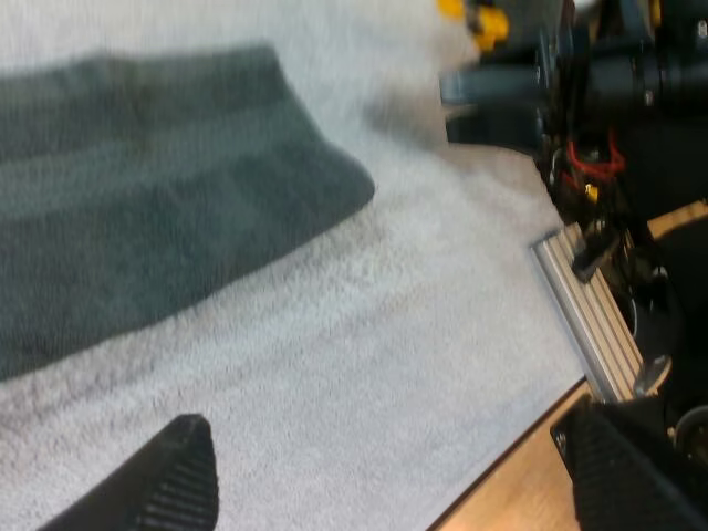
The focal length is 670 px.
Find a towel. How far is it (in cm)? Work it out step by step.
Position in the image: (144, 233)
Edge pixels: (101, 58), (194, 302)
Apparent size = sqrt((194 - 101)^2 + (302 - 58)^2) = 261 px
Actual size ≈ 14.2 cm
Distance from the camera = focal length * actual size / apparent size = 670 * 14.2 / 261 = 36.5 cm
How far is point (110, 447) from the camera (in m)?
0.303
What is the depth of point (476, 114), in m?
0.509
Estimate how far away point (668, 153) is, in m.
1.385
